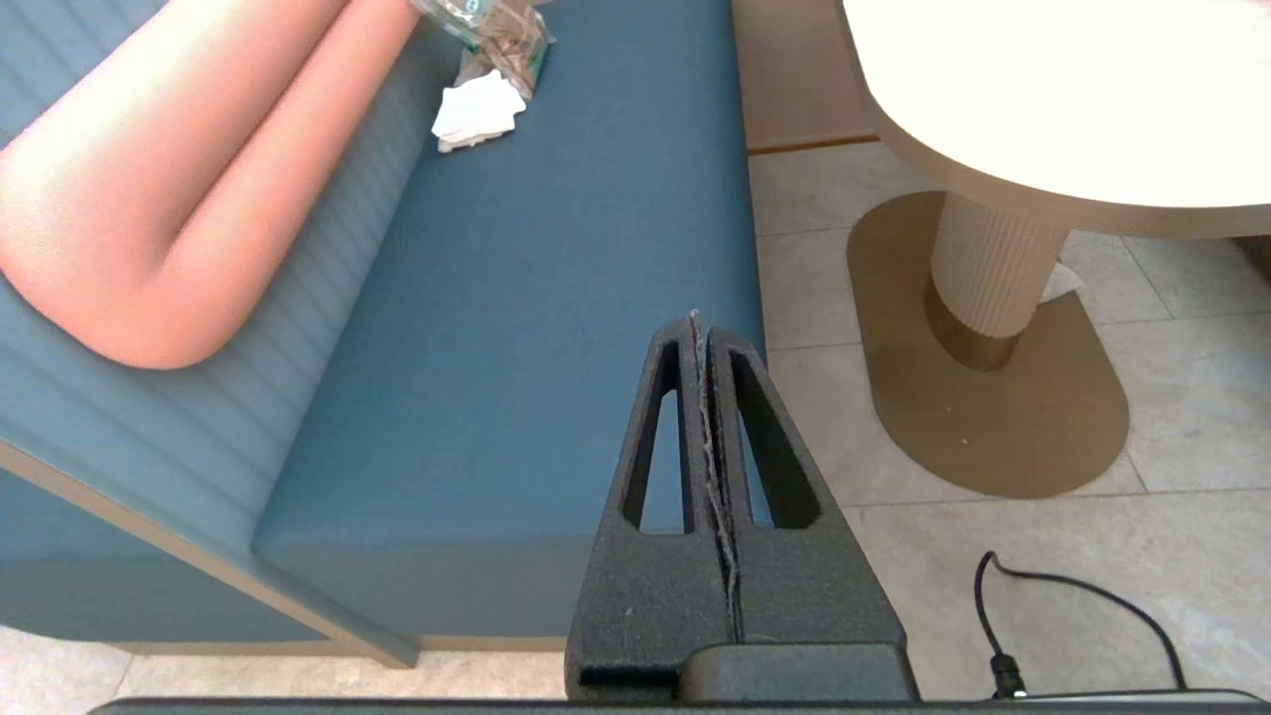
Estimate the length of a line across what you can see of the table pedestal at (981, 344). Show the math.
Actual size ~ 39.1 cm
Endpoints: (871, 384), (1083, 309)
Apparent size = sqrt((1083 - 871)**2 + (384 - 309)**2) = 225 px
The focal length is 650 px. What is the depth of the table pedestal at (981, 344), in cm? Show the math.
Distance = focal length * actual size / apparent size = 650 * 39.1 / 225 = 113.0 cm
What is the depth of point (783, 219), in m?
1.369
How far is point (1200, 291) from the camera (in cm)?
109.2
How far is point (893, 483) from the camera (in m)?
0.990
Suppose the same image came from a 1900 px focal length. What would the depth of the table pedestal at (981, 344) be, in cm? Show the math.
Distance = focal length * actual size / apparent size = 1900 * 39.1 / 225 = 330.2 cm
